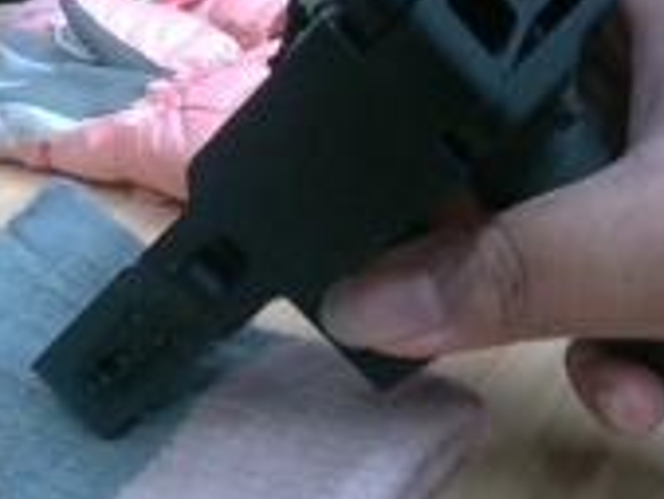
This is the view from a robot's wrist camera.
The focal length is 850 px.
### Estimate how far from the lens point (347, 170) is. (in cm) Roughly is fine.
13 cm

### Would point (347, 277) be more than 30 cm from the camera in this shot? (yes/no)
no

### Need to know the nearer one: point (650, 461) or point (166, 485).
point (166, 485)

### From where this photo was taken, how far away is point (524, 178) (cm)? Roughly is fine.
15 cm

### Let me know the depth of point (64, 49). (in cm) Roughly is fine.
38 cm

